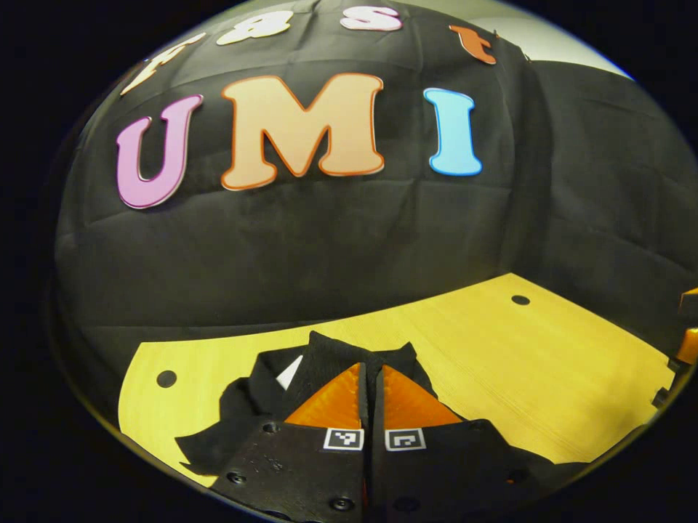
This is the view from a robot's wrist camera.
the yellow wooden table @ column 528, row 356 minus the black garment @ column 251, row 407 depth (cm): 4.0
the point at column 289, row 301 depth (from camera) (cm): 48.5
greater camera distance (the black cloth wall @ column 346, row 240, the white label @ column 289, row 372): black cloth wall
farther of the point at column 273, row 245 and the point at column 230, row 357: point at column 273, row 245
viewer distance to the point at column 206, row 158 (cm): 35.2
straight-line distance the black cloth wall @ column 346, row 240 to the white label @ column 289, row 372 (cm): 30.3
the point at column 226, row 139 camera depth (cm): 34.7
